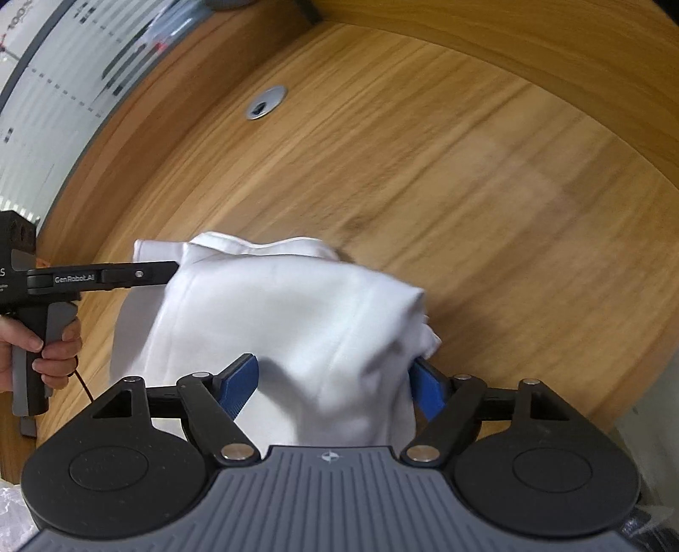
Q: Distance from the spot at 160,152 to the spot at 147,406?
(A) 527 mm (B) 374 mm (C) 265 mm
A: A
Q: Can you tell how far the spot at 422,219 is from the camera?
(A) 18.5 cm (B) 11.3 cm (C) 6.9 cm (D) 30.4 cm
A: A
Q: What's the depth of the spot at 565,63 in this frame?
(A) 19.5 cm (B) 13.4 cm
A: B
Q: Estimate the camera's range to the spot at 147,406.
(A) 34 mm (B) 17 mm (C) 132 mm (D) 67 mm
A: D
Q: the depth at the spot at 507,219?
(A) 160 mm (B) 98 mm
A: A
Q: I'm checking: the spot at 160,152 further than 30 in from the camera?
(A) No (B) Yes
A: A
